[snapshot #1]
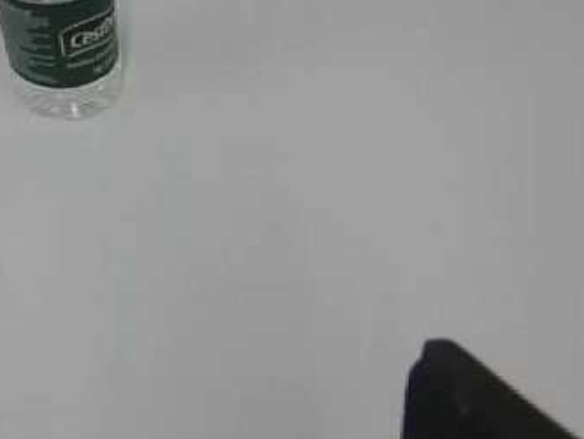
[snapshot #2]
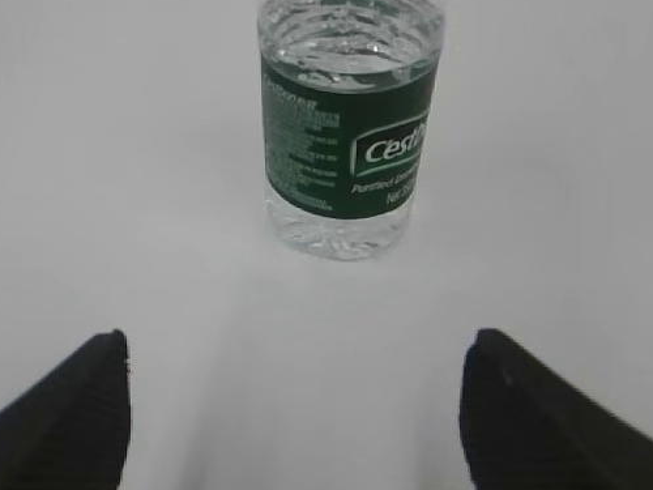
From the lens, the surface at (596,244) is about 25.9 centimeters away.
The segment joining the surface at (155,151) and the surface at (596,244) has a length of 19.3 centimeters.
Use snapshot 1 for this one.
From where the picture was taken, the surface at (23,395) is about 35.5 centimeters away.
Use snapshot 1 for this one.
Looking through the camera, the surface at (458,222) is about 42.8 centimeters away.
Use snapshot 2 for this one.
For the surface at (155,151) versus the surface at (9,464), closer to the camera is the surface at (9,464).
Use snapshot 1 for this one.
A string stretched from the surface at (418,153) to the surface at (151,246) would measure 14.7 centimeters.
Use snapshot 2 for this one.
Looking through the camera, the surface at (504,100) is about 32.4 centimeters away.
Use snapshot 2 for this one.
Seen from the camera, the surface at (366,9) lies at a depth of 17.6 centimeters.
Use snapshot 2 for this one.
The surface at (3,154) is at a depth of 29.1 centimeters.
